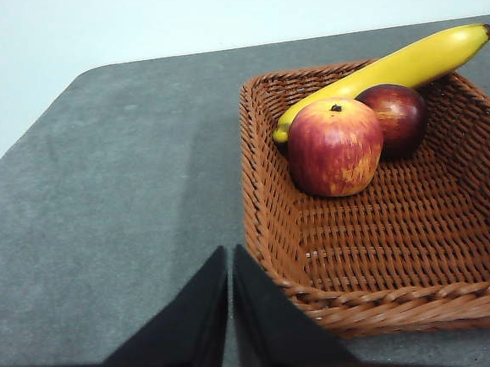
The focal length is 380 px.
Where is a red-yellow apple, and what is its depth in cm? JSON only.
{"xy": [336, 139], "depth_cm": 26.6}
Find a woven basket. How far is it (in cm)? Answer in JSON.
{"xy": [396, 256], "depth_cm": 24.9}
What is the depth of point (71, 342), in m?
0.24
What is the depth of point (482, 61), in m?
0.51
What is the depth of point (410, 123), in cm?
30.2
